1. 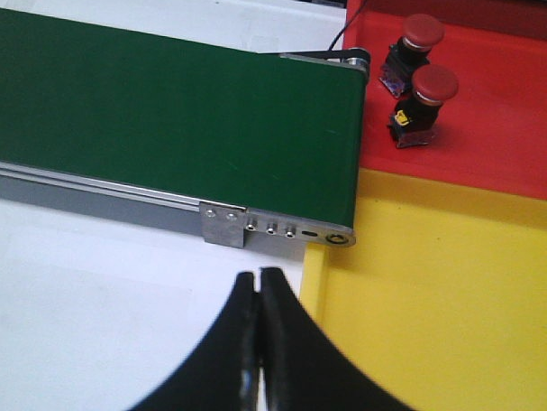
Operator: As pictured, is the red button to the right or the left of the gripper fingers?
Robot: right
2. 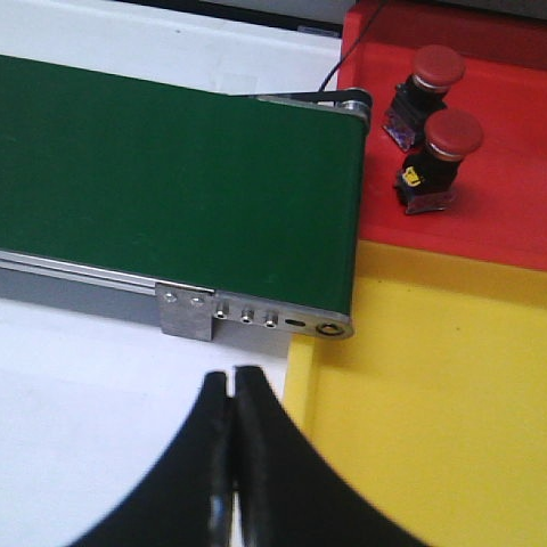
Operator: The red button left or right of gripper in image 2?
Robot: right
